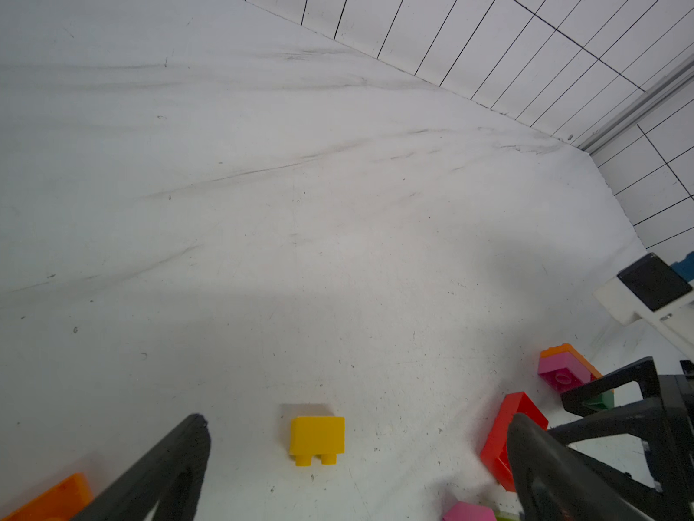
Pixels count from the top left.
(1) What's the distance from my viewpoint to the orange brick at pixel (56, 498)?
Solution: 0.129 m.
(2) What's the distance from my viewpoint to the yellow brick at pixel (317, 437)?
Solution: 0.176 m.
(3) What's the distance from my viewpoint to pixel (46, 271)?
Solution: 0.172 m.
(4) What's the distance from my viewpoint to pixel (337, 322)?
Solution: 0.231 m.
(5) What's the distance from my viewpoint to pixel (361, 61)?
Solution: 0.428 m.
(6) What's the distance from my viewpoint to pixel (356, 61)?
Solution: 0.422 m.
(7) Range to pixel (289, 125)?
Solution: 0.307 m.
